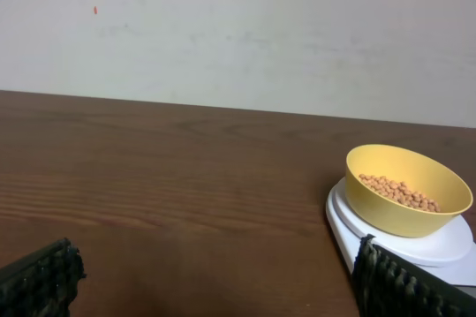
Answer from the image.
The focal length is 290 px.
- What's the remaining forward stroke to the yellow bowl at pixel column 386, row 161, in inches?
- 9.6 inches.
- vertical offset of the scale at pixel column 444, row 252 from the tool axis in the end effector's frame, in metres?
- Down: 0.129 metres.
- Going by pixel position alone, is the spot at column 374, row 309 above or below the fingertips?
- Below.
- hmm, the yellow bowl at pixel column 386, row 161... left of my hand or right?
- Right.
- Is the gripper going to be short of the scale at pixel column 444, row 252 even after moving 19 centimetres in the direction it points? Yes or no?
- No.
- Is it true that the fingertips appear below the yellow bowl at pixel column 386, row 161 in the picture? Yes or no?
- Yes.
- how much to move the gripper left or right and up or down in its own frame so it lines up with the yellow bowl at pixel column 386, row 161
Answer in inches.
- Right: 8.0 inches, down: 3.4 inches.
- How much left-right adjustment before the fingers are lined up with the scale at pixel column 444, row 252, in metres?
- Right: 0.216 metres.
